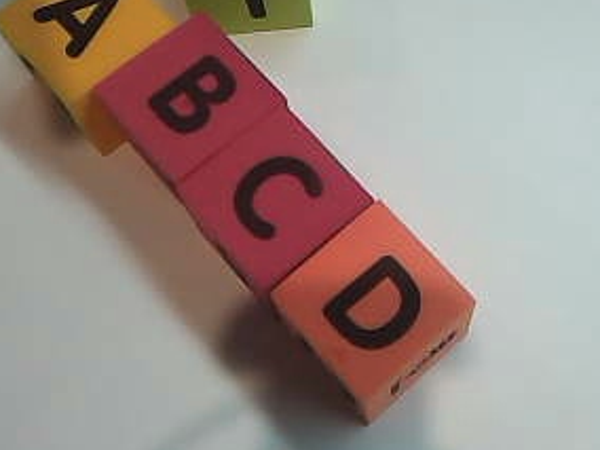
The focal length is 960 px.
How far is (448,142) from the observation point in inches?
15.60

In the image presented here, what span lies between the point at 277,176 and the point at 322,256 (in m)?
0.034

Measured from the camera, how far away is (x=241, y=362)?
0.375 m

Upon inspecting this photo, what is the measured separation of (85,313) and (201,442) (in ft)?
0.224

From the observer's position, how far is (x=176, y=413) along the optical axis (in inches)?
14.62

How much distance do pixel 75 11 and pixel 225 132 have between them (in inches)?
3.06

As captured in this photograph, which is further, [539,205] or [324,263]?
[539,205]

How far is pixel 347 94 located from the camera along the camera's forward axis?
0.407m

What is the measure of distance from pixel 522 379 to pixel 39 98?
23.1cm

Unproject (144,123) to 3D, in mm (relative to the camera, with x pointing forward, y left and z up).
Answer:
(354, 56, 37)

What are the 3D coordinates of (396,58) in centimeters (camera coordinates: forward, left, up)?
(41.1, -4.1, 7.2)

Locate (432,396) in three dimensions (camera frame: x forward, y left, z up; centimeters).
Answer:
(36.4, -5.0, -6.4)

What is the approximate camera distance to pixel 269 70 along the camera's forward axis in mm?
414

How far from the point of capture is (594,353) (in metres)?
0.364

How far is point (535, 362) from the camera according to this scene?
365 millimetres

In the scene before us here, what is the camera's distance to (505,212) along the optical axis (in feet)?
1.261

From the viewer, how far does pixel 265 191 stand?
34.2 cm

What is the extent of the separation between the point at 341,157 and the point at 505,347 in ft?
0.336

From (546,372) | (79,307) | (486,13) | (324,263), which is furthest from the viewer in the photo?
(486,13)

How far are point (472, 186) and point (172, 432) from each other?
150 mm

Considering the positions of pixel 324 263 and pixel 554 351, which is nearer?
pixel 324 263

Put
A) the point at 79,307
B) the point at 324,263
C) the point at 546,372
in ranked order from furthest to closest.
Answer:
the point at 79,307
the point at 546,372
the point at 324,263

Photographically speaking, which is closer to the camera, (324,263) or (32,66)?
(324,263)
